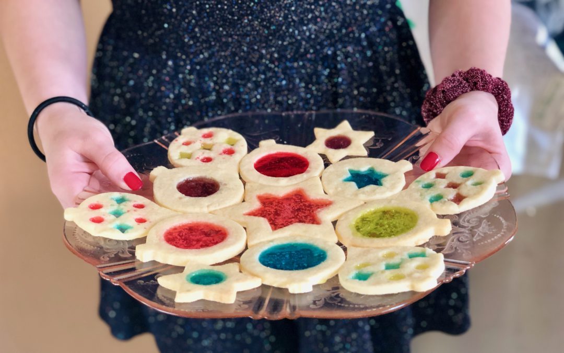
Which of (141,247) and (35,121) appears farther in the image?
(35,121)

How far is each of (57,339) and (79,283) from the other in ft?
0.44

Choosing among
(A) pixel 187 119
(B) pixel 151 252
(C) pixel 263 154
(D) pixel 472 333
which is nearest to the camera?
(B) pixel 151 252

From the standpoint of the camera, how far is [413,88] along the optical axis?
88 centimetres

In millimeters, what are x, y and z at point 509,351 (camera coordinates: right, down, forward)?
(558, 427, 1503)

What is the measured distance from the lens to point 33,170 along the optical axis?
134 cm

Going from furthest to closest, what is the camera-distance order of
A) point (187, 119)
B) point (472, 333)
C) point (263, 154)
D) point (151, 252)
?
point (472, 333) → point (187, 119) → point (263, 154) → point (151, 252)

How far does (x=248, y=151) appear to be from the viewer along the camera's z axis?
77 cm

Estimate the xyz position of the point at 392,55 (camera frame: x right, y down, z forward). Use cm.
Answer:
(16, -17, 87)

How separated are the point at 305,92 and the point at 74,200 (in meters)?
0.35

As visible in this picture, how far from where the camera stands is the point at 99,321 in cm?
139

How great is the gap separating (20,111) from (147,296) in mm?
928

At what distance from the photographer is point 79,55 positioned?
882 millimetres

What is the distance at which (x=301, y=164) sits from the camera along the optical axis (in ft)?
2.37

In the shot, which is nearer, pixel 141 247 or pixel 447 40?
pixel 141 247

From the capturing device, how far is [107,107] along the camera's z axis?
2.94 feet

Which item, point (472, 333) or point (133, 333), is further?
point (472, 333)

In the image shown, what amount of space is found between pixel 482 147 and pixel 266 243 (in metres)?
0.31

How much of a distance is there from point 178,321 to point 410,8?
1.04 meters

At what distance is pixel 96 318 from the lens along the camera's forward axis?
139 centimetres

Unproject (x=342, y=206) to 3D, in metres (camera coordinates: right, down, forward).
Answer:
(0.06, 0.03, 0.64)

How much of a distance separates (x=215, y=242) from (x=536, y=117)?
1340 millimetres

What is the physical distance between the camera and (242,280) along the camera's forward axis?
20.3 inches
